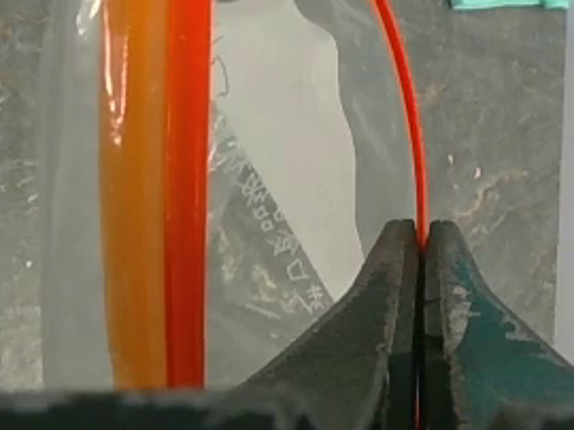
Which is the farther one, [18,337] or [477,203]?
[477,203]

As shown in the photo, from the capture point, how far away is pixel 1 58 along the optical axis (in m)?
0.355

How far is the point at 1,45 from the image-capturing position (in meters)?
0.354

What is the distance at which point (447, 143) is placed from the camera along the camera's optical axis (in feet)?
2.093

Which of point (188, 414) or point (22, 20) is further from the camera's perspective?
point (22, 20)

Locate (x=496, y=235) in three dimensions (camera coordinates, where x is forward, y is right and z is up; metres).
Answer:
(0.705, 0.181, -0.018)

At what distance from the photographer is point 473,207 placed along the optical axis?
2.205ft

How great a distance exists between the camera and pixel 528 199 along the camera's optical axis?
759mm

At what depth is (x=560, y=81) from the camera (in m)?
0.823

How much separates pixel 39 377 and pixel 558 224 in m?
0.588

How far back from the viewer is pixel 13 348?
365 mm

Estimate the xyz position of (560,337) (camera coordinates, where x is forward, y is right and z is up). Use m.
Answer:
(0.833, 0.279, -0.126)

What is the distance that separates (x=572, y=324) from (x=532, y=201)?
0.490 feet

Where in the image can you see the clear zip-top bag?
(275, 137)

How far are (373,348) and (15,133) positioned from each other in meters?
0.299

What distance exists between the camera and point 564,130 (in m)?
0.834

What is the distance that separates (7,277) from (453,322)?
0.295 m

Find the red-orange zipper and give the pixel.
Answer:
(177,7)
